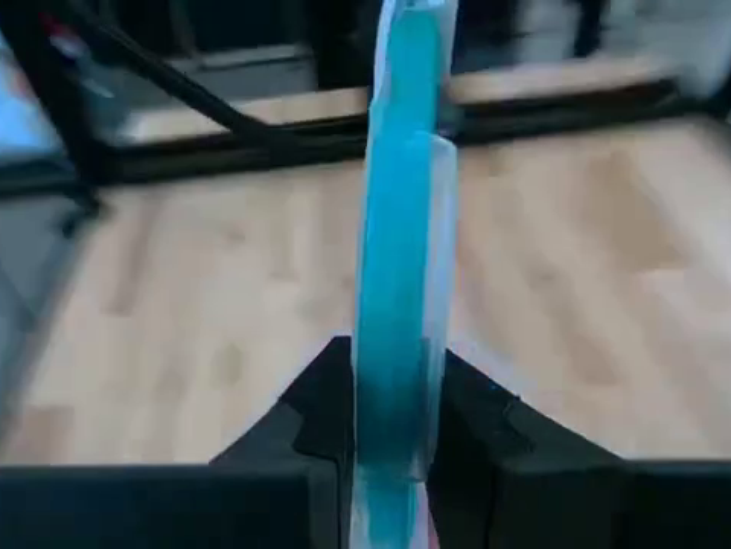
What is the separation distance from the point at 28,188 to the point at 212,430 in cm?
41.8

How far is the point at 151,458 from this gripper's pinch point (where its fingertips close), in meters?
0.309

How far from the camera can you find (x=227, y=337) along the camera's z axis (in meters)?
0.421

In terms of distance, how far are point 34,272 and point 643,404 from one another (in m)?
0.562

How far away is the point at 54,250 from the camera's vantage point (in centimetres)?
51.5

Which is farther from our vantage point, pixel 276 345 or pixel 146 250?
pixel 146 250

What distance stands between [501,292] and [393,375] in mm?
383

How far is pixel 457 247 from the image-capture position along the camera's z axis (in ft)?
1.583

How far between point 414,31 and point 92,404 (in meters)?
0.403

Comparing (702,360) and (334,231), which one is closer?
(702,360)

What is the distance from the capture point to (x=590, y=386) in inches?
14.63

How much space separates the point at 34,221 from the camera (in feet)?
1.804

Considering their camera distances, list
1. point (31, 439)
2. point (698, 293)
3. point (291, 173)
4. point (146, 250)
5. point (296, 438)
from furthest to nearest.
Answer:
point (291, 173), point (146, 250), point (698, 293), point (31, 439), point (296, 438)

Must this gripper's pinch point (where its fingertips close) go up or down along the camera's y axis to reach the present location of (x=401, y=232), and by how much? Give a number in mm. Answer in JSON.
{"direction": "up", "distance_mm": 25}

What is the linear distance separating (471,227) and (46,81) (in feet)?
1.495

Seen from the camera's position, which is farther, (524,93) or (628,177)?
(524,93)

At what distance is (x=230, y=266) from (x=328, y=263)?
9.7 centimetres

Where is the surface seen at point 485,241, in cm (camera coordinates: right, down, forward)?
(11.5, -3.2, 48.7)

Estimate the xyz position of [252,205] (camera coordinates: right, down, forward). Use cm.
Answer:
(-12.7, -7.7, 54.8)

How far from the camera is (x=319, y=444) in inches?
2.42

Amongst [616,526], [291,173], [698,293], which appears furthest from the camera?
[291,173]

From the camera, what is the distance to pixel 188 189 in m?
0.576

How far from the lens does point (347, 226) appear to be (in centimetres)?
51.3

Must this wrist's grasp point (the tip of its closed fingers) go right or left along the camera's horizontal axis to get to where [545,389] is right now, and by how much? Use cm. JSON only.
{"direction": "right", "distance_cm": 12.8}

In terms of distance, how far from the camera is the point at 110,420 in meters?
0.370

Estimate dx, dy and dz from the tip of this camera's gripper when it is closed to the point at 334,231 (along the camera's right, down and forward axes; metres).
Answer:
(-0.038, -0.064, 0.401)

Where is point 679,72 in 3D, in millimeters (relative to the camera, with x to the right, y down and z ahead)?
(411, -264, 666)
